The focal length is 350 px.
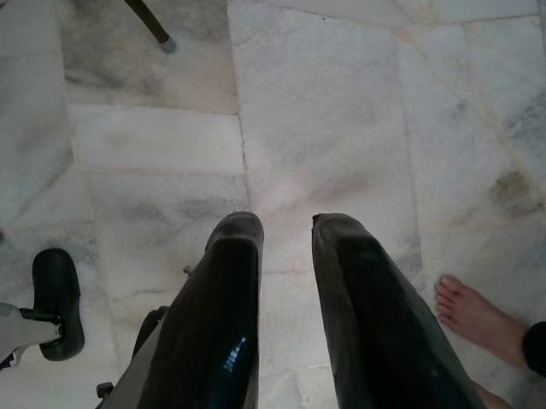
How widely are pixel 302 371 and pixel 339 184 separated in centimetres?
36.7

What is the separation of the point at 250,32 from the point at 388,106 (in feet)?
0.999

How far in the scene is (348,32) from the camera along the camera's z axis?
2.210 feet

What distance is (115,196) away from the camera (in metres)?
0.637

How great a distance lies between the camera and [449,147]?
69.3 cm

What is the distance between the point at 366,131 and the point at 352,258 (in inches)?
25.63

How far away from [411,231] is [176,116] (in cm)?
50.7

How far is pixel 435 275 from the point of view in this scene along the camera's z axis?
68.3cm

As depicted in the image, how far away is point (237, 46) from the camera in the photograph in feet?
2.154

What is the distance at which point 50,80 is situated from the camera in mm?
634

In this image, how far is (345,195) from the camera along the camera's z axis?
67.0 cm

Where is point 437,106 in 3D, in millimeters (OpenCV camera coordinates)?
(332, -199, 692)

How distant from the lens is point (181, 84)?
2.129 feet

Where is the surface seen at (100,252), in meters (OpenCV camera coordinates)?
(-0.317, 0.088, 0.633)

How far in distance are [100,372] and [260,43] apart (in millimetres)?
687

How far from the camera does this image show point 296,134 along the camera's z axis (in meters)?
0.664

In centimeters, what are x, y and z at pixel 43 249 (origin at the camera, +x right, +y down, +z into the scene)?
(-41.9, 8.3, 62.7)

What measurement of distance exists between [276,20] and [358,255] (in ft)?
2.293
